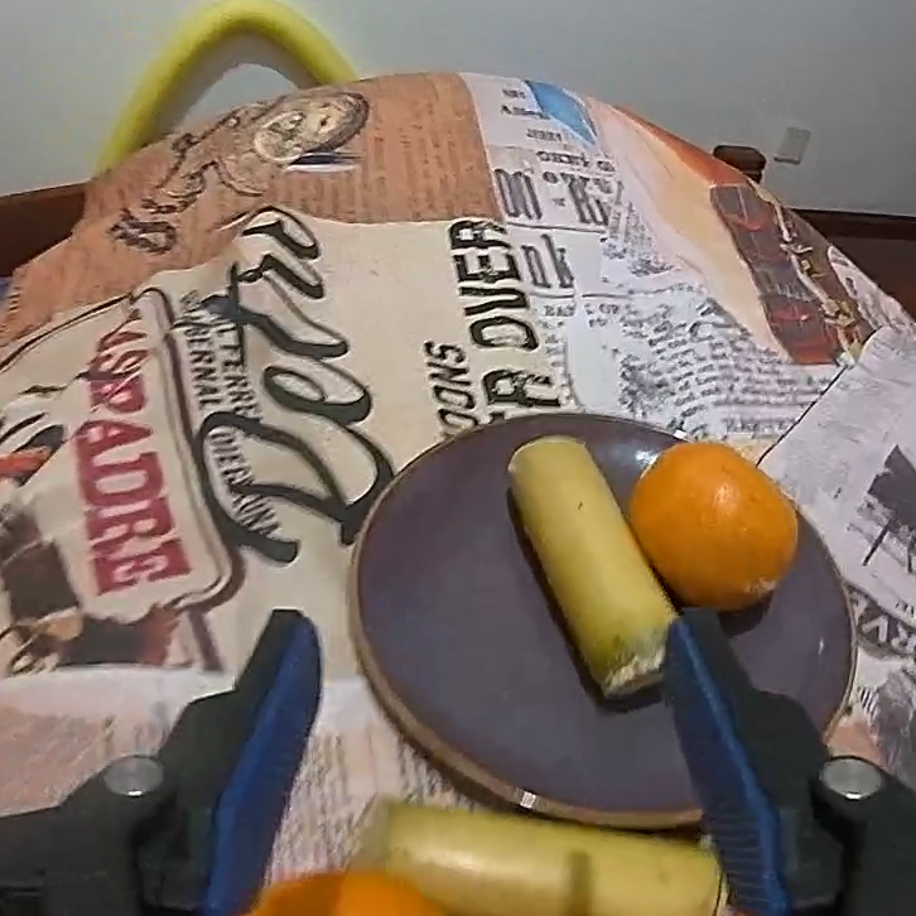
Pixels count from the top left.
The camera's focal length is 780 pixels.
the orange at (712, 520) observed depth: 267 mm
the dark purple plate at (482, 626)–the orange at (712, 520) distance: 91 mm
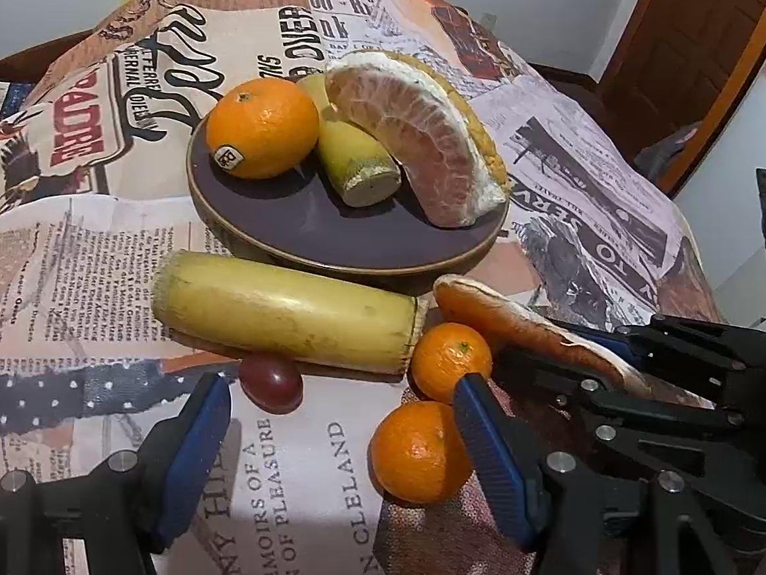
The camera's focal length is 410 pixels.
the newspaper-print cloth at (277, 511) observed depth: 125 mm
the peeled pomelo wedge at (416, 140)–the dark round plate at (343, 263) distance: 76 mm
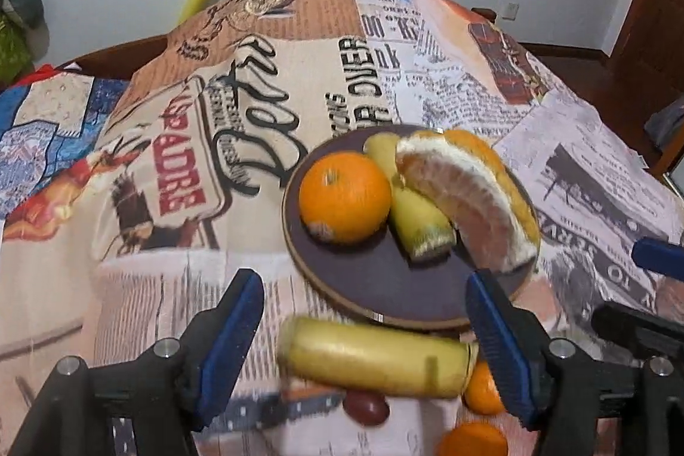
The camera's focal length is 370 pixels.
the loose banana at (375, 363) observed depth: 175 mm
the dark red fruit at (366, 408)–the pomelo wedge at (476, 202) distance: 140 mm
